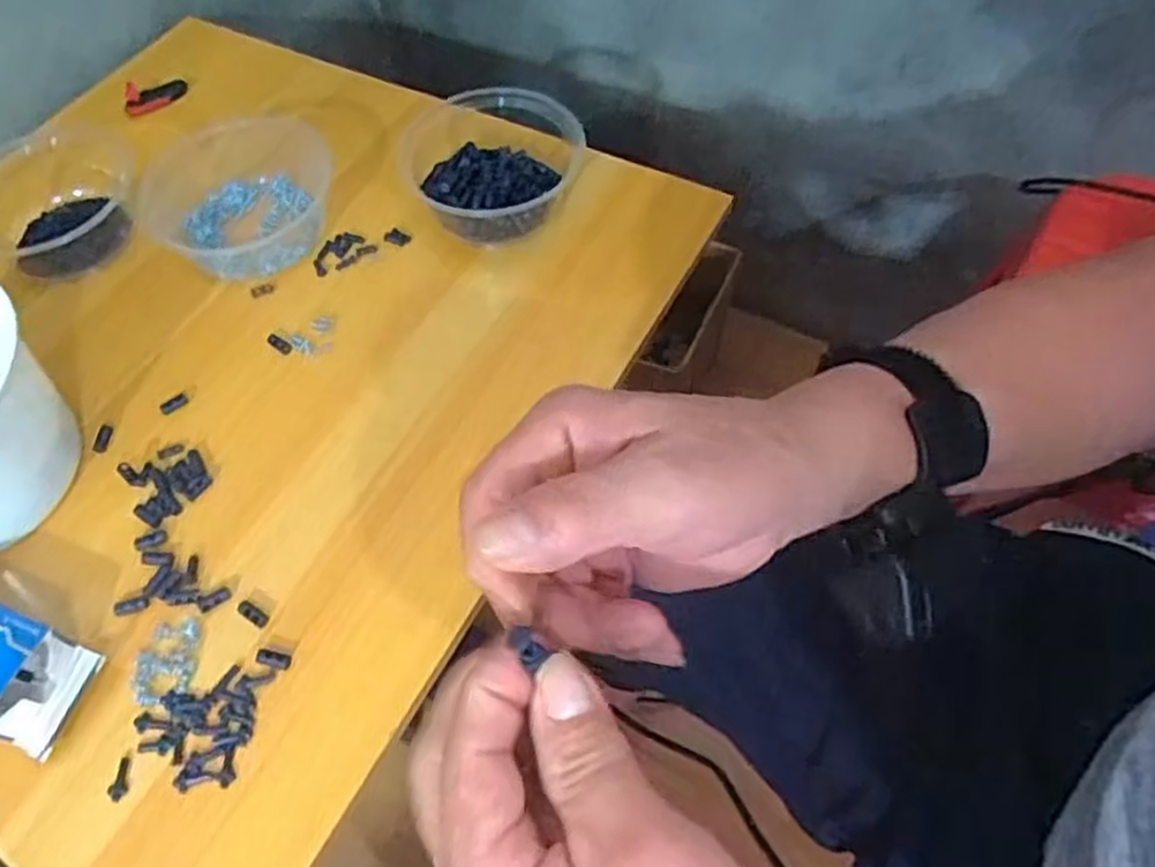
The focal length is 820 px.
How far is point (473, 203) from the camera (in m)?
0.574
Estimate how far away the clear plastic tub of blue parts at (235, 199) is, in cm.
61.9
